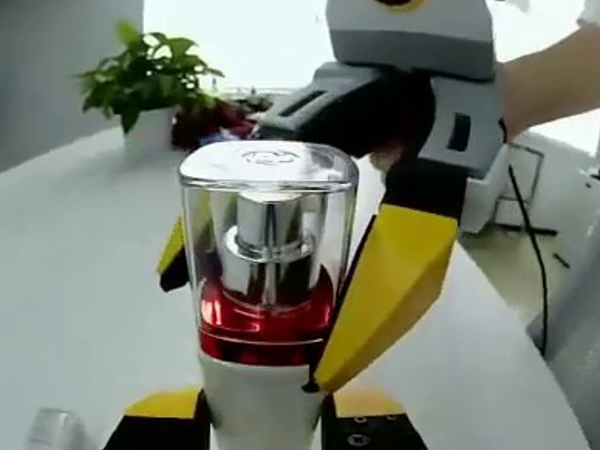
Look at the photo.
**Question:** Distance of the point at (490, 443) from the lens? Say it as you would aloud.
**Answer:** Sixteen centimetres.

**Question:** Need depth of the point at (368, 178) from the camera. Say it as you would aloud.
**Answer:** Sixty-seven centimetres.

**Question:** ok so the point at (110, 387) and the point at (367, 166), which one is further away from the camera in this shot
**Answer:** The point at (367, 166).

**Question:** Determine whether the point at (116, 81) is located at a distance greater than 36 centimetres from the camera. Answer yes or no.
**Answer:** Yes.

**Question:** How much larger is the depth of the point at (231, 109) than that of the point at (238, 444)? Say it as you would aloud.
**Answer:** Seventy-six centimetres.

